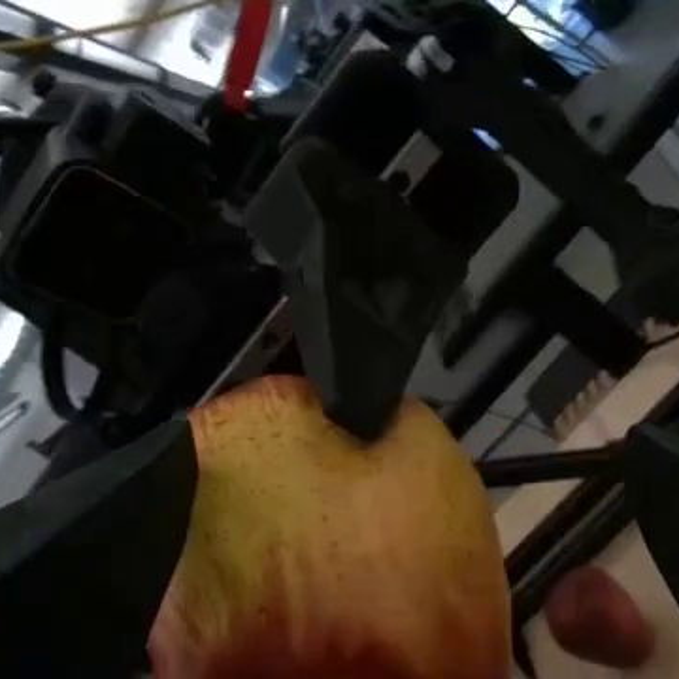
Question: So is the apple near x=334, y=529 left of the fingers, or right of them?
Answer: left

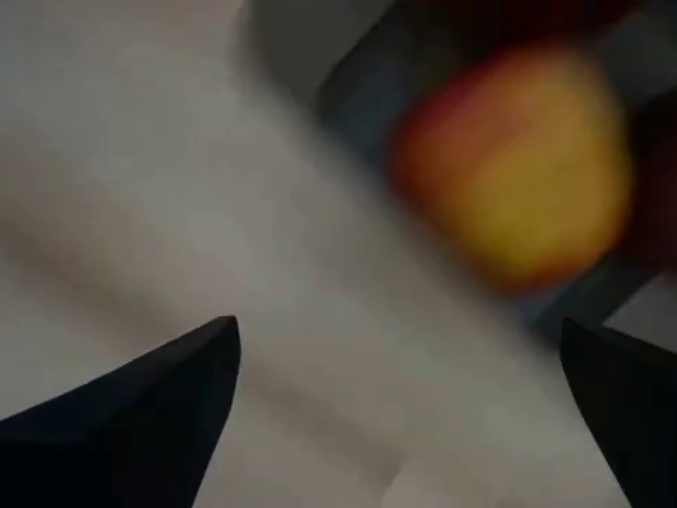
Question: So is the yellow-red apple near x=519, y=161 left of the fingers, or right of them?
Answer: right

